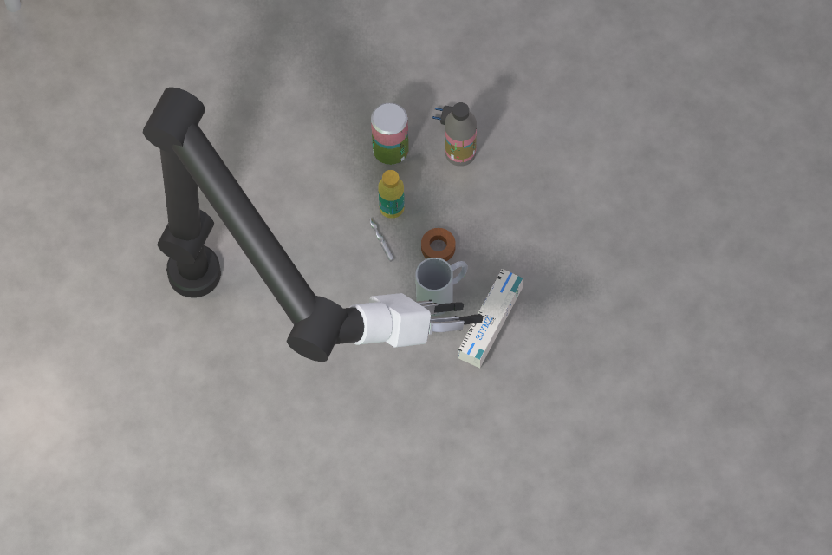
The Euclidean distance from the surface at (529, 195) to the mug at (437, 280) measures 0.24 m.
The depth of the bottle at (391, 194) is 4.37 m.
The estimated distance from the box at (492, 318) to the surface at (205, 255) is 0.52 m.
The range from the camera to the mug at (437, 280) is 4.37 m.
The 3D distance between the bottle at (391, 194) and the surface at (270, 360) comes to 0.36 m.
